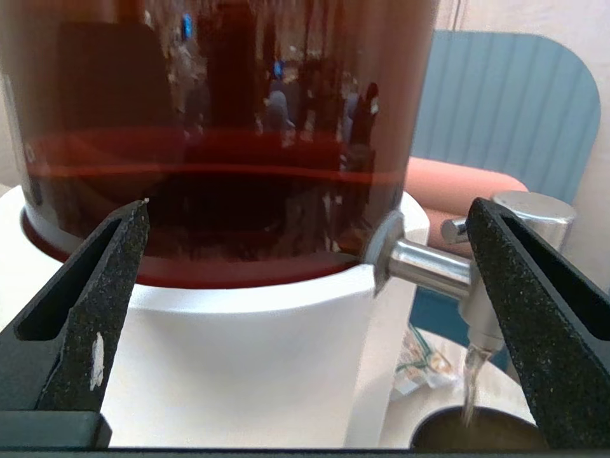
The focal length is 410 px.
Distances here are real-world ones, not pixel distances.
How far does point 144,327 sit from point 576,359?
0.126m

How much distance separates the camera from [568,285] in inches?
3.98

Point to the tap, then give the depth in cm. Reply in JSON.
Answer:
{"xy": [431, 266], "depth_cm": 17.7}

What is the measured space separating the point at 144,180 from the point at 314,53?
0.073m

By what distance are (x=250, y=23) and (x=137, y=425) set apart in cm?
16.1

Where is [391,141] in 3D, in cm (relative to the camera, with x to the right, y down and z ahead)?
(3.4, -3.5, 16.9)

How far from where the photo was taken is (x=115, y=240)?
0.358 ft

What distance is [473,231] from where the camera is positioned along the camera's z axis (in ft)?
0.443

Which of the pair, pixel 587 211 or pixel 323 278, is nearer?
pixel 323 278

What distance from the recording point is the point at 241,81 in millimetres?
132

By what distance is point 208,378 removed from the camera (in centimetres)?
15.2

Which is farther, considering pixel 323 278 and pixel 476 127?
pixel 476 127

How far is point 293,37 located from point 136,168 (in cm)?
7.0

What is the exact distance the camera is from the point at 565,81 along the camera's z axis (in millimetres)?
942

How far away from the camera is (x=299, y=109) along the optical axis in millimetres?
140

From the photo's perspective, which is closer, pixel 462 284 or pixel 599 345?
pixel 599 345

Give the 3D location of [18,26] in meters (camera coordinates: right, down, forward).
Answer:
(-0.105, -0.074, 0.141)

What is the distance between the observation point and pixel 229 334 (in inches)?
5.69

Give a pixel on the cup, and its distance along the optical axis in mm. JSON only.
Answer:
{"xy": [480, 432], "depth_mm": 206}
